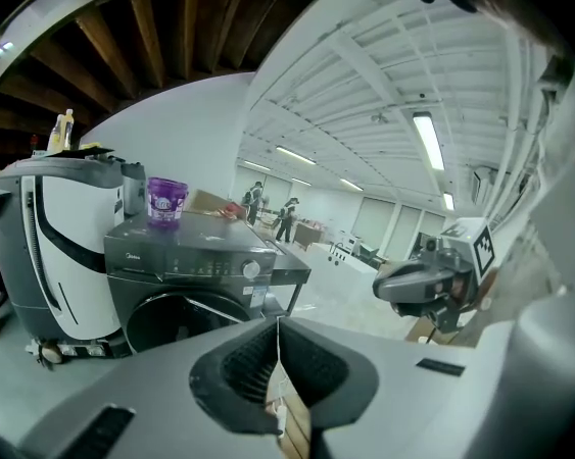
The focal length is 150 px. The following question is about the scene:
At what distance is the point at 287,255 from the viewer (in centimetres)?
158.5

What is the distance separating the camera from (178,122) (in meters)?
1.276

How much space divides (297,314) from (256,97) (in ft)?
10.211

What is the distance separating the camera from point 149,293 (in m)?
0.374

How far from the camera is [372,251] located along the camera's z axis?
14.548 ft

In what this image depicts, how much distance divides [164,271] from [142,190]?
1.345 m

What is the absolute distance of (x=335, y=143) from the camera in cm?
312.3

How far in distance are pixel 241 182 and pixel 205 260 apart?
19.799 ft

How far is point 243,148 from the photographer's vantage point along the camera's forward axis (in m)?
4.812

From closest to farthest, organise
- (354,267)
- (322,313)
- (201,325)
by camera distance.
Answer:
(201,325) → (322,313) → (354,267)

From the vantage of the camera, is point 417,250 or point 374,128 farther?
point 417,250

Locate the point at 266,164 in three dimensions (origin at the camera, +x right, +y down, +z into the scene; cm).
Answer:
(-76.9, -241.6, 547.1)

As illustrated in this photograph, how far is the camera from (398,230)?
4.813 metres

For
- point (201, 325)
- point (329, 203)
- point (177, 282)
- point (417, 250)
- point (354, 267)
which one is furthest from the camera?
point (329, 203)

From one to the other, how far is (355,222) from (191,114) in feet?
19.750

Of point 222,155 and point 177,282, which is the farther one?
point 222,155

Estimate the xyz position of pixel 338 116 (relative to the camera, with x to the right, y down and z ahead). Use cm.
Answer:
(87.1, -189.0, 223.9)

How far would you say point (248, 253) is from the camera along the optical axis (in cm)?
54.2

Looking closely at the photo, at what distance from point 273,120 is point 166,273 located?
3467 mm

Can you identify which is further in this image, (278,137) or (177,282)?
(278,137)

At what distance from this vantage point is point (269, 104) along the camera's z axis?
7.468 ft

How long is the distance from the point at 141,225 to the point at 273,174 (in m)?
5.997

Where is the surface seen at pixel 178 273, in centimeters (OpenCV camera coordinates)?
(-35.1, 14.1, 41.4)
